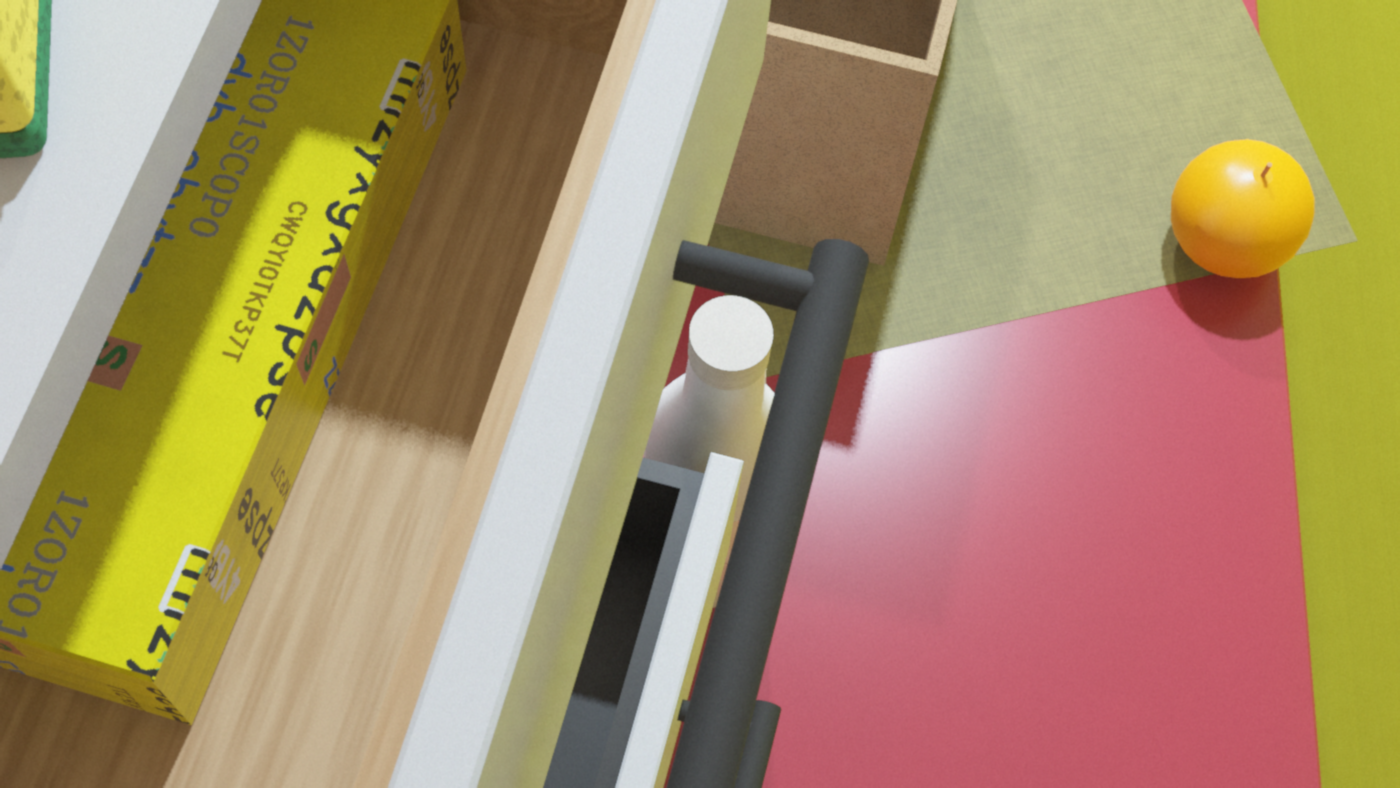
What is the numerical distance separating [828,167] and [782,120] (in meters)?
0.039

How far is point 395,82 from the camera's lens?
1.202 feet

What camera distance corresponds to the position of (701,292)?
2.961 feet

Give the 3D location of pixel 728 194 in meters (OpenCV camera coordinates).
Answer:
(0.014, -0.101, 0.891)

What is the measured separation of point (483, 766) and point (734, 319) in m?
0.396

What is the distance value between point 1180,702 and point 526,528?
0.624 m

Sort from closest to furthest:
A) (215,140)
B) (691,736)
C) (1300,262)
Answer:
(691,736) → (215,140) → (1300,262)

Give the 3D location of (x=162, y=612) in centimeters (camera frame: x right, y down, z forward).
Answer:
(-9.7, 3.9, 31.7)

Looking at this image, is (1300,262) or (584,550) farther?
(1300,262)

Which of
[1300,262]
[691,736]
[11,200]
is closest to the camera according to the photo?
[11,200]

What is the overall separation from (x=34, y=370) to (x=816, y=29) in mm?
758

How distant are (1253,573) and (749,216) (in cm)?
30.5

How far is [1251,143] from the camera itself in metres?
0.884

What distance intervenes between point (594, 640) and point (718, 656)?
1.304ft

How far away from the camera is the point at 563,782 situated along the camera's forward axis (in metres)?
0.669

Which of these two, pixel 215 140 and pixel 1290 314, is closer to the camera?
pixel 215 140

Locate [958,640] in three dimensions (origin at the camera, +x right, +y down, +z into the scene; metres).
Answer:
(0.122, 0.116, 0.831)

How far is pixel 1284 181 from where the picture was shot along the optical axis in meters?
0.869

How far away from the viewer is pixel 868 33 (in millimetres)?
970

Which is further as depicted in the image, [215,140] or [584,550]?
[215,140]

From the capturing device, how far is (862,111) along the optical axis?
2.613ft

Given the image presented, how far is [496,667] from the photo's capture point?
0.256 m

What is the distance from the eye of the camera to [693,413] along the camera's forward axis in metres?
0.674
